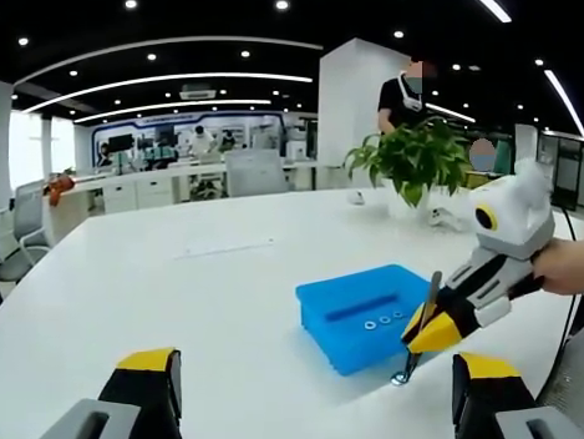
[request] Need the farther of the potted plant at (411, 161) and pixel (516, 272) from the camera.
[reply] The potted plant at (411, 161).
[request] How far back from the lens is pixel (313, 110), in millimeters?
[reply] 5042 mm.
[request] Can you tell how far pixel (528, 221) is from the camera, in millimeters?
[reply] 150 mm.
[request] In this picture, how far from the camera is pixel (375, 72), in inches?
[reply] 110.1 in.
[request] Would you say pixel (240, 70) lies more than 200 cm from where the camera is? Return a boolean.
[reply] True
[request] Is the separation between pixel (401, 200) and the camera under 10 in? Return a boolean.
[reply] False
